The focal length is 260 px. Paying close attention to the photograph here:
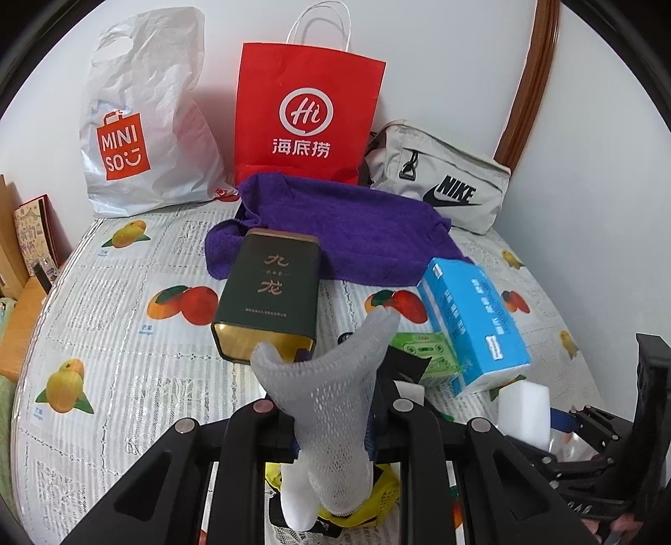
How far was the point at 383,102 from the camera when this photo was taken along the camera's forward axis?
17.77 inches

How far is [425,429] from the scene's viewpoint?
0.211 ft

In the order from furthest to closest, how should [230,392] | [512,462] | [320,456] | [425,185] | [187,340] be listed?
[425,185], [187,340], [230,392], [320,456], [512,462]

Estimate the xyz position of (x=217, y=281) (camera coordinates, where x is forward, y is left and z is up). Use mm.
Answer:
(277, 131, 12)

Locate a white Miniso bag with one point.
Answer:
(138, 126)

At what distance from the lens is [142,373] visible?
0.18 meters

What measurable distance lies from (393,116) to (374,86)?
192 millimetres

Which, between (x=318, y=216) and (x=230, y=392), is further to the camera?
(x=318, y=216)

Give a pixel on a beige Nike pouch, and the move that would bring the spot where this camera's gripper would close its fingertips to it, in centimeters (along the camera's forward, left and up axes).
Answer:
(440,185), offset (31.5, -21.7, 24.4)

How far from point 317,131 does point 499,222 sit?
0.64 metres

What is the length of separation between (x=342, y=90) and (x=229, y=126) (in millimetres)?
242

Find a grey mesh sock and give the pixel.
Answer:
(336, 403)

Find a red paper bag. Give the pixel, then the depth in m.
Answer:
(305, 113), 0.339 m

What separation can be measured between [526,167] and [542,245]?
0.24 meters

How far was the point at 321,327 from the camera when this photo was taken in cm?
26.5

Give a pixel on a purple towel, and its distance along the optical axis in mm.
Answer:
(348, 227), 397 mm

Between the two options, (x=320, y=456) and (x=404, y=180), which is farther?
(x=404, y=180)

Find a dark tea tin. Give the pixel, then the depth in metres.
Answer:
[268, 294], 0.198 metres

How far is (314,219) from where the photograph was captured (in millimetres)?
389

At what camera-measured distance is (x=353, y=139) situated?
0.39 metres

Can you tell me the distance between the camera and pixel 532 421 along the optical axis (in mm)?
142

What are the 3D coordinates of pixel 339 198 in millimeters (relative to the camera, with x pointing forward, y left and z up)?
(446, -15, 167)

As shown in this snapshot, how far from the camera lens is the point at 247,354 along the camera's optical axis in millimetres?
205
